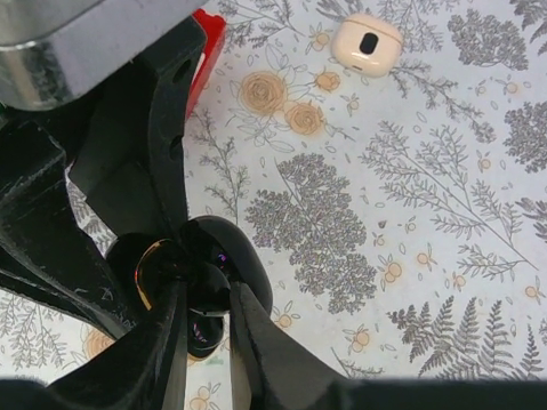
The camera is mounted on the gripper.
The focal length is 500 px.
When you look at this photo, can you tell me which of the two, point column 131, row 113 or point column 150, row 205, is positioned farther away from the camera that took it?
When point column 131, row 113 and point column 150, row 205 are compared by camera distance, the farther is point column 150, row 205.
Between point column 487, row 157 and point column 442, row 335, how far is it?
As the crow flies, point column 442, row 335 to point column 487, row 157 is 15.1 cm.
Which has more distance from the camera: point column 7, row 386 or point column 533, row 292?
When point column 533, row 292 and point column 7, row 386 are compared by camera distance, the farther is point column 533, row 292.
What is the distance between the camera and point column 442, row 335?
The distance from the camera to point column 442, row 335 is 39.5 cm.
